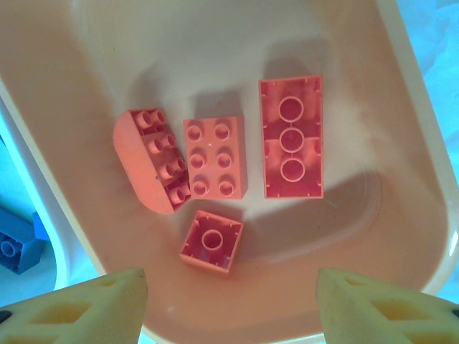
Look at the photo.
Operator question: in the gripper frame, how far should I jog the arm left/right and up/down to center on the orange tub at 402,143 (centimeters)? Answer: 7.3 centimeters right, then 3.3 centimeters up.
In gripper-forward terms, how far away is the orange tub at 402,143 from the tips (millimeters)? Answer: 44 millimeters.
